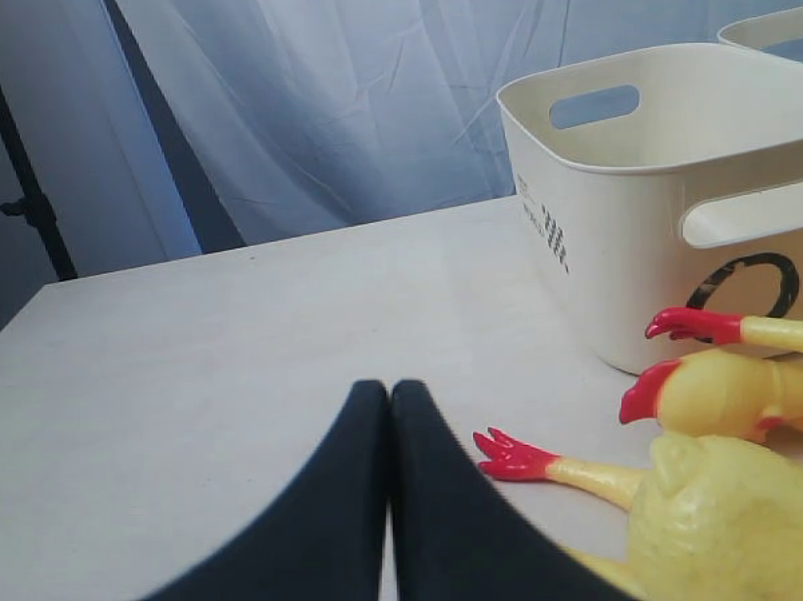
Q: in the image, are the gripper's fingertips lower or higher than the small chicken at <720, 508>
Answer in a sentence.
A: The gripper's fingertips are higher in the image.
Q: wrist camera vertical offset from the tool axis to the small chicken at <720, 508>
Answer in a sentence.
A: In the end effector frame, the vertical misalignment between the approach axis and the small chicken at <720, 508> is 0.098 m down.
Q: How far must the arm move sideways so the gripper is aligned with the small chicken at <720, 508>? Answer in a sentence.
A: Measured sideways from the fingers, the position of the small chicken at <720, 508> is 0.119 m right.
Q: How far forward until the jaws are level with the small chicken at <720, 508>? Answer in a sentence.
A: Measured along the approach axis, the fingertips are short of the small chicken at <720, 508> by 0.090 m.
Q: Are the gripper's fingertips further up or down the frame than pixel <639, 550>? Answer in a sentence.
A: The gripper's fingertips are further up in the frame.
